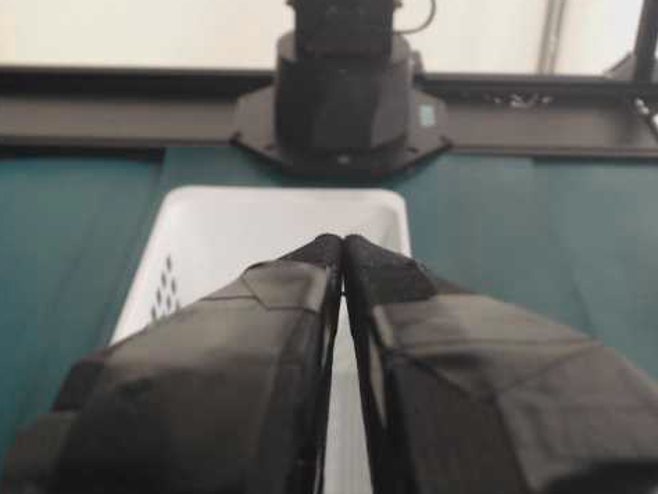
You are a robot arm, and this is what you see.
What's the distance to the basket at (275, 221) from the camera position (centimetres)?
48.3 centimetres
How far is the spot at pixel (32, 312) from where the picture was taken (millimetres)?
544 millimetres
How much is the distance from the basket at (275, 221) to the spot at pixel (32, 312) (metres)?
0.170 metres
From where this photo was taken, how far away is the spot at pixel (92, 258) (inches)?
23.3 inches
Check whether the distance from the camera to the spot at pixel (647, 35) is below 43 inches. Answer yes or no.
Yes
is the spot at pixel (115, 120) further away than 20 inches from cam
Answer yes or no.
Yes
